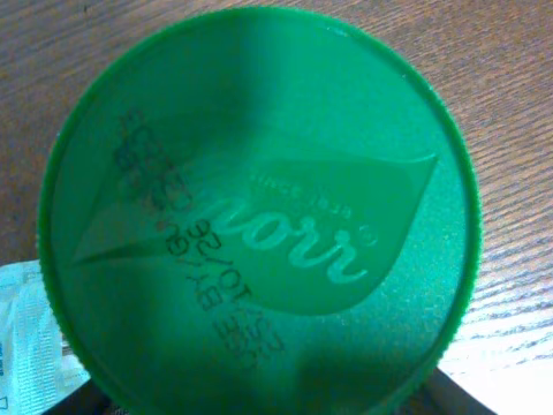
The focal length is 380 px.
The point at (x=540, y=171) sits 137 mm from the camera.
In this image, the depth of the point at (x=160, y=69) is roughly 60 mm.
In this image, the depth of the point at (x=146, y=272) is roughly 62 mm.
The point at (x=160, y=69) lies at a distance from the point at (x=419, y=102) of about 43 mm.
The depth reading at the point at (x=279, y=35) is 60 mm.
